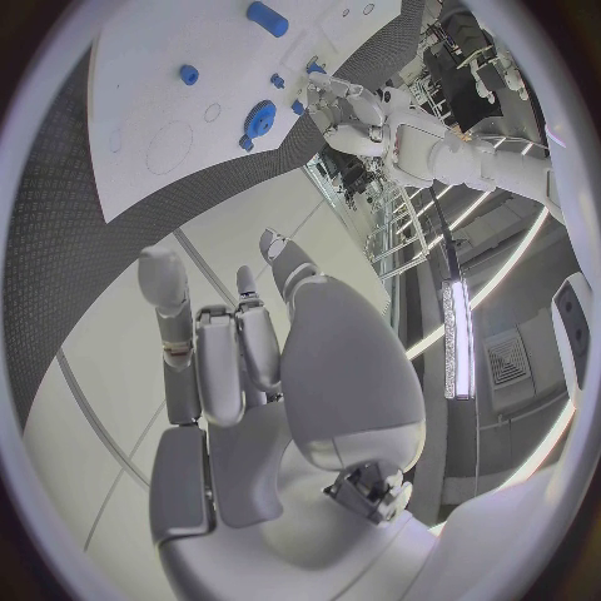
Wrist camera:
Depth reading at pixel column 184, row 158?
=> roughly 0.17 m
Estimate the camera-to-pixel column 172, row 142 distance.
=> roughly 0.13 m
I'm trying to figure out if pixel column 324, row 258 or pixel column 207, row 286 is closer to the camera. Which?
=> pixel column 207, row 286
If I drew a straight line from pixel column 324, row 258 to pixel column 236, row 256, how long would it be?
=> roughly 0.71 m
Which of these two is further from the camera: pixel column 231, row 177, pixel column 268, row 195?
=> pixel column 268, row 195
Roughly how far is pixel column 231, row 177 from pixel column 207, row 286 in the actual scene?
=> roughly 0.77 m
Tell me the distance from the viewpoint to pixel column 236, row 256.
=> roughly 1.08 m
